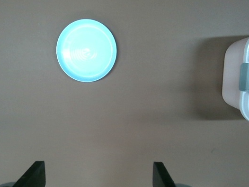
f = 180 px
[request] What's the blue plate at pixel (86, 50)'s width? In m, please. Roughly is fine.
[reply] Width-wise, the blue plate at pixel (86, 50) comes in at 0.18 m.
